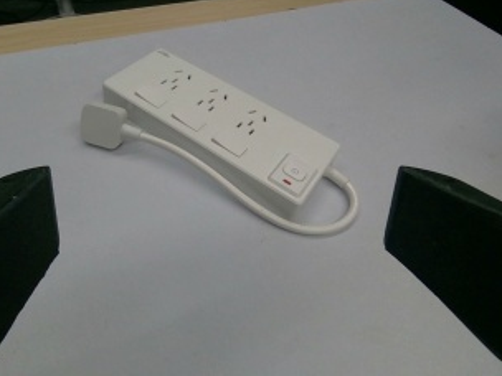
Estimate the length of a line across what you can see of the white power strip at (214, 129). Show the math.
Actual span: about 25.2 cm
Endpoints: (118, 73), (356, 212)
Span in pixels = sqrt((356 - 118)^2 + (212 - 73)^2) = 276 px
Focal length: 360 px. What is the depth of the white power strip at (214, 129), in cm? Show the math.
Depth = focal length * actual span / span in pixels = 360 * 25.2 / 276 = 32.9 cm
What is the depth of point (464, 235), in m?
0.074
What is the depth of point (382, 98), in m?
0.408
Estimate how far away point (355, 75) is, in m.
0.431
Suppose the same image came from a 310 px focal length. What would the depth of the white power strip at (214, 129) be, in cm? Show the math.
Depth = focal length * actual span / span in pixels = 310 * 25.2 / 276 = 28.3 cm
